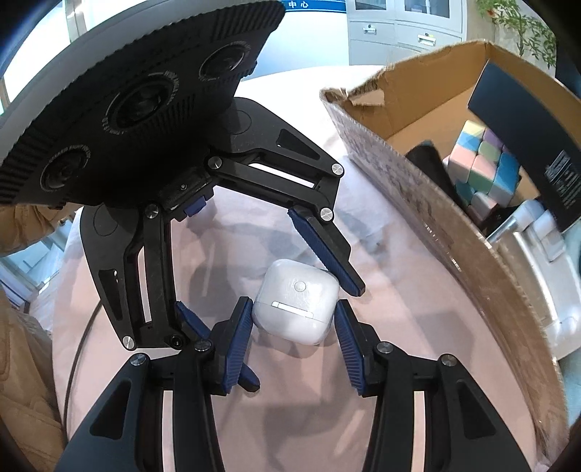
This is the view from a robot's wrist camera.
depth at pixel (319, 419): 11.4 cm
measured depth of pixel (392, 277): 16.6 cm
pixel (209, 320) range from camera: 16.5 cm
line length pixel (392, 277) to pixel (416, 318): 3.9 cm
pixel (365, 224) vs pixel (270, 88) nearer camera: Pixel (365, 224)
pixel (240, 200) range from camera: 23.9 cm
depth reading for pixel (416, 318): 14.3 cm
